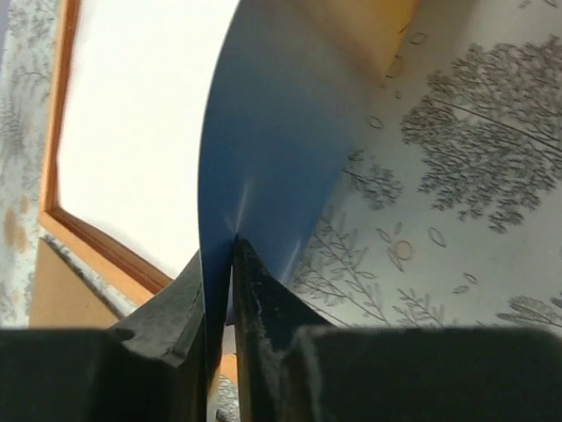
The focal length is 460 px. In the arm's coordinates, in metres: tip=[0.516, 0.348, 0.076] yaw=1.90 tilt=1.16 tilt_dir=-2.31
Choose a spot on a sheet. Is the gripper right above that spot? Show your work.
Sheet: at (498, 217)
Going straight down, the gripper lands at: (347, 240)
Offset right in the image ≈ 0.059 m
Offset up in the image ≈ 0.009 m
Image right, in the arm's axes = (cos(yaw), sin(yaw)) = (cos(1.90), sin(1.90)) = (-0.323, 0.946)
Image up, in the arm's axes = (-sin(yaw), cos(yaw)) = (-0.946, -0.323)
Move = offset right × image right + offset up × image up = 0.059 × (-0.323, 0.946) + 0.009 × (-0.946, -0.323) = (-0.028, 0.053) m
Target = tip + move = (0.516, 0.348) + (-0.028, 0.053) = (0.488, 0.401) m
Length of the move = √((-0.028)² + 0.053²) = 0.060 m
Lined up (within 0.02 m)? 0.060 ≥ 0.02, so no
